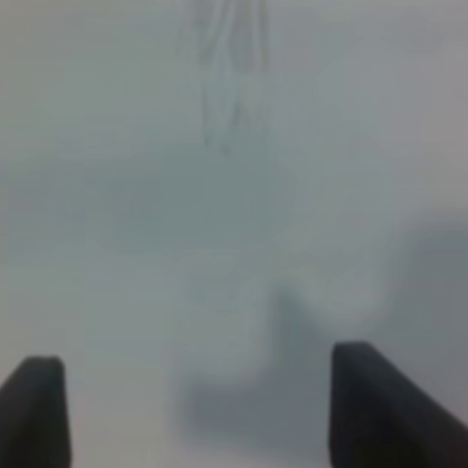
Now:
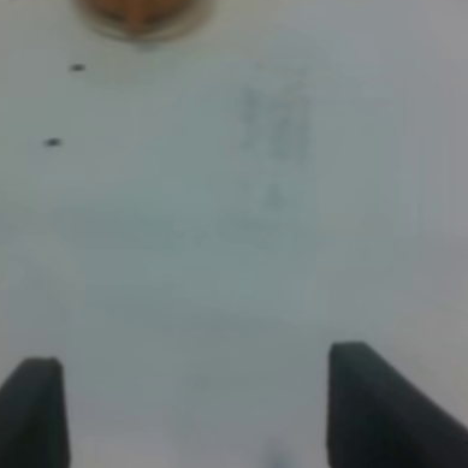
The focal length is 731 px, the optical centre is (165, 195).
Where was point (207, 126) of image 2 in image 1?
[151, 39]
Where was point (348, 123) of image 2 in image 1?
[302, 14]
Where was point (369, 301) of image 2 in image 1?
[337, 218]
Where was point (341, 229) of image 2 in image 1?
[303, 141]
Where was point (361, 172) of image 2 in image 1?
[320, 72]
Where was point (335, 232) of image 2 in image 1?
[297, 146]
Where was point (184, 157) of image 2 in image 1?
[130, 79]
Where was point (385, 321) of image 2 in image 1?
[354, 237]
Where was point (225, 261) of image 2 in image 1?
[186, 195]
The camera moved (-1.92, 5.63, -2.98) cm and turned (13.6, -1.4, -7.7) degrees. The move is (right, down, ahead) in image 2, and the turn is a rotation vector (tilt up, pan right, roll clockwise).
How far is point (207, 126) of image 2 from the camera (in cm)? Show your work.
Match in image 1: (151, 39)
Lens distortion: small
Corrected for the turn = (151, 39) rotated by (-13.6, 1.4, 7.7) degrees = (178, 215)
Disparity in y = 215 - 126 = 89 px
Pixels from centre = 215 - 195 = 20 px
Depth = (focal length * move down - pixels from centre * move ahead) / disparity = (731 * 5.63 - 20 * (-2.98)) / 89 = (4115.53 - (-59.6)) / 89 = 4175.13 / 89 = 46.9 cm
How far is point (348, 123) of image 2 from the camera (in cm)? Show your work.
Match in image 1: (302, 14)
Lens distortion: small
Corrected for the turn = (302, 14) rotated by (-13.6, 1.4, 7.7) degrees = (328, 211)
Disparity in y = 211 - 123 = 88 px
Pixels from centre = 211 - 195 = 16 px
Depth = (focal length * move down - pixels from centre * move ahead) / disparity = (731 * 5.63 - 16 * (-2.98)) / 88 = (4115.53 - (-47.68)) / 88 = 4163.21 / 88 = 47.3 cm
